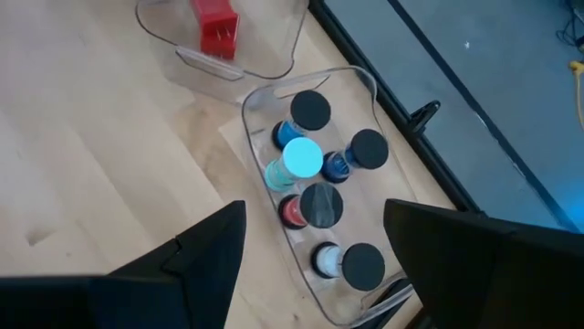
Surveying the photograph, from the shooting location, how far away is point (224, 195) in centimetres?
37.7

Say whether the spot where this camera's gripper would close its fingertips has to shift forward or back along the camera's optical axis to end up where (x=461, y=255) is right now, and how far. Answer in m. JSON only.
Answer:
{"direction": "back", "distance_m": 0.040}

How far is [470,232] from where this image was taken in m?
0.07

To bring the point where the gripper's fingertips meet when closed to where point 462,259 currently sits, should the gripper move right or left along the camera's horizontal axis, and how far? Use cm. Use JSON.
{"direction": "right", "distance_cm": 2.9}

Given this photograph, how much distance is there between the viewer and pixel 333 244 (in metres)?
0.39

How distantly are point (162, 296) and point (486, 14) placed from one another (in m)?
2.53

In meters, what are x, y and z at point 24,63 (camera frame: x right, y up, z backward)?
(-0.315, 0.119, -0.349)

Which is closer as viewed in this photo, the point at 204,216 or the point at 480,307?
the point at 480,307

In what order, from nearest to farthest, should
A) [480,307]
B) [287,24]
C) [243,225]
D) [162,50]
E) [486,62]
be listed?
[480,307]
[243,225]
[162,50]
[287,24]
[486,62]

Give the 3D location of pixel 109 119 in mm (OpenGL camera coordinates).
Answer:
(-221, 54, -361)

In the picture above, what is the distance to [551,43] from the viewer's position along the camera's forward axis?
2.05 metres

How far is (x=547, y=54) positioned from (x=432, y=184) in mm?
2315

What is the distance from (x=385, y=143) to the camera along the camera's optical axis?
13.43 inches

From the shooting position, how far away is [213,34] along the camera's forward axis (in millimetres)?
391

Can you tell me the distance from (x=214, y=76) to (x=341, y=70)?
199 mm

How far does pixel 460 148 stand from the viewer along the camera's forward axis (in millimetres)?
1614

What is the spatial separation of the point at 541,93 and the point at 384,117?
6.838 ft

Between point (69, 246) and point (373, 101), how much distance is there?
1.454ft

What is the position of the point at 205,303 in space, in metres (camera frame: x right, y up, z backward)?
(-0.020, -0.032, -0.069)

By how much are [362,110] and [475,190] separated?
4.696 ft

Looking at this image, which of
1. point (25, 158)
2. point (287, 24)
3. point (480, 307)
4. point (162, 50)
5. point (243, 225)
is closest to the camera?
point (480, 307)

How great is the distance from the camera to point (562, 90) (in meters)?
1.97

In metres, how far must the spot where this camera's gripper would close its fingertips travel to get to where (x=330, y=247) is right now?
0.28

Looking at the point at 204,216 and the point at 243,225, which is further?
the point at 204,216

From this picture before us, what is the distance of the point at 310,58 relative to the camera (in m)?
0.47

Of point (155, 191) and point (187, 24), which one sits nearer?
point (155, 191)

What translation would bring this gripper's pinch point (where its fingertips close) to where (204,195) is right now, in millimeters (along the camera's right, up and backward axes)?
(-117, -20, -262)
